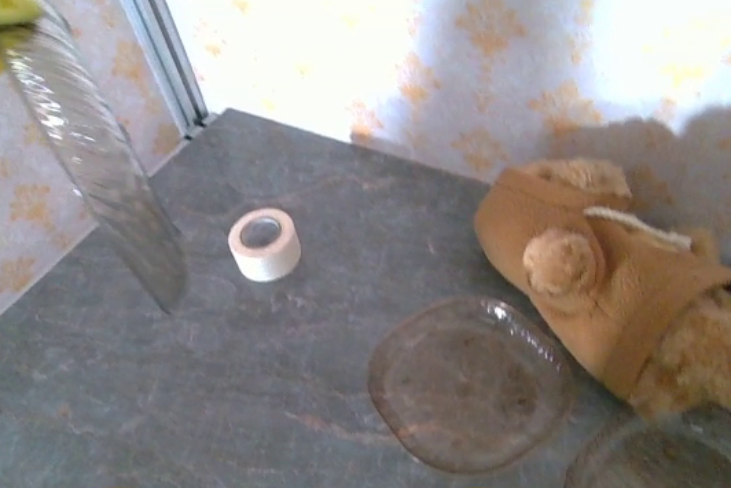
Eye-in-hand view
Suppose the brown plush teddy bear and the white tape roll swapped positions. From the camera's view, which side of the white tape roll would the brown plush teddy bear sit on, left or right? Left
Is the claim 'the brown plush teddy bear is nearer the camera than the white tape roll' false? No
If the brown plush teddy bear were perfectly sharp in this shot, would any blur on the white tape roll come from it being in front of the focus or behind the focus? Behind the focus
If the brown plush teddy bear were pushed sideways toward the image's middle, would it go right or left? Left
